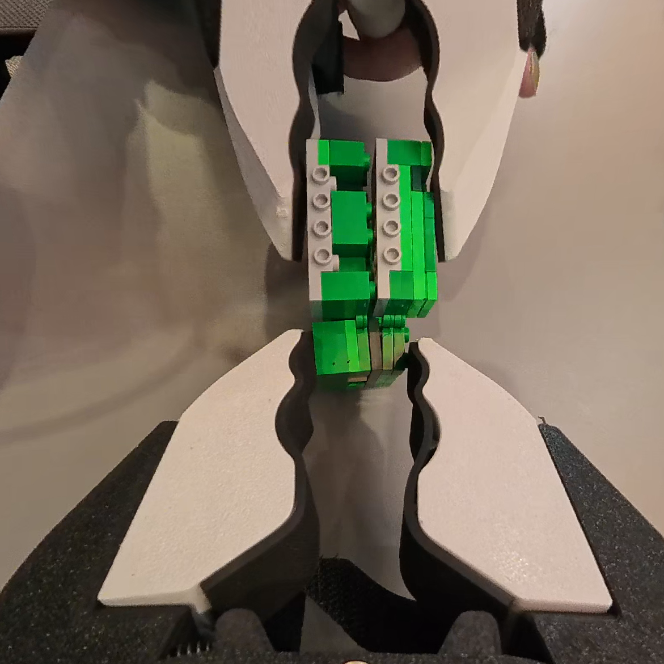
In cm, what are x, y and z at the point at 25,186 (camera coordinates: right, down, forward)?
(-13.9, -6.4, 22.6)

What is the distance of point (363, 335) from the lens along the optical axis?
0.435 feet

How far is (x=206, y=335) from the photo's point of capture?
189 millimetres

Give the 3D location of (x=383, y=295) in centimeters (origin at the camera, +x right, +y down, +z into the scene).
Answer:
(1.4, -0.9, 12.2)

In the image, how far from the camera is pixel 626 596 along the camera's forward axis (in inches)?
2.24

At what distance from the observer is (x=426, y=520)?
7.0 centimetres

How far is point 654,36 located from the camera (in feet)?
0.91

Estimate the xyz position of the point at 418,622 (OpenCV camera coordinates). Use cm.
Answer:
(2.8, 9.5, 13.7)

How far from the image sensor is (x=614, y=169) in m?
0.23

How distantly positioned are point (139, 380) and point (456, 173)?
0.14 m

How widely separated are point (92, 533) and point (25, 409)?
129 millimetres

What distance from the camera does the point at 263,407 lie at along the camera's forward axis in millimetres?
97

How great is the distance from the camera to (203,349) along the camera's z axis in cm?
18.6

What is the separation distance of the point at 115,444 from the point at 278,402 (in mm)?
100

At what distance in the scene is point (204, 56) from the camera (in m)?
0.27
